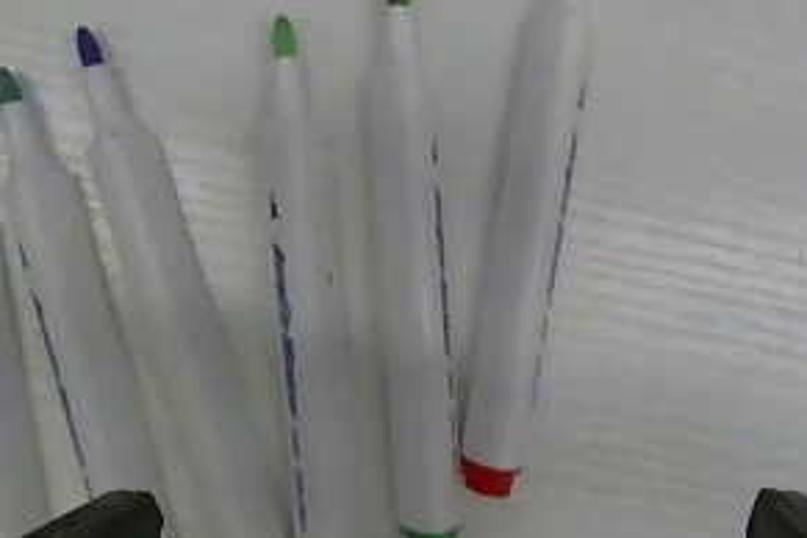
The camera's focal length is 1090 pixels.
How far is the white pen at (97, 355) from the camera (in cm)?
20.3
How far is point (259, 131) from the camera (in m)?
0.204
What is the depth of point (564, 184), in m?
0.213
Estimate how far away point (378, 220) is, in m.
0.210
